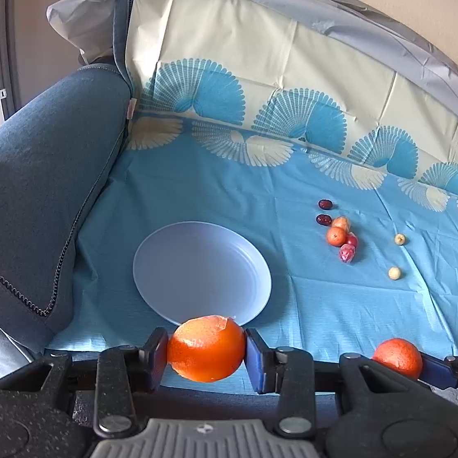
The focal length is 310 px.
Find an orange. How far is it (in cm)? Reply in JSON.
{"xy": [205, 349], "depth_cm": 12.5}
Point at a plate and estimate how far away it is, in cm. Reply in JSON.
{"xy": [191, 269], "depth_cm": 44.8}
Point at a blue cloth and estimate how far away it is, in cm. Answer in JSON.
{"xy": [445, 317], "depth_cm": 46.8}
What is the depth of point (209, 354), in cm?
12.4
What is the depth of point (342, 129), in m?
0.73
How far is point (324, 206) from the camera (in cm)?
61.5
